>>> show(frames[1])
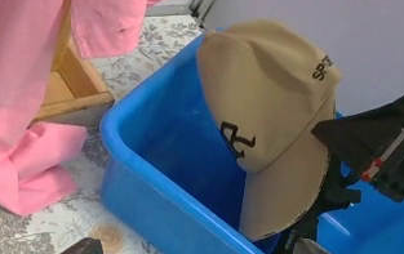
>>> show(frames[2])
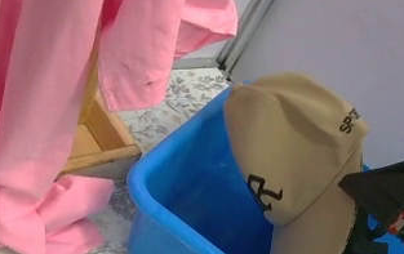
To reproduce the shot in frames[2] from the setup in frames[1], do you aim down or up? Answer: up
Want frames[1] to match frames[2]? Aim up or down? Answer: up
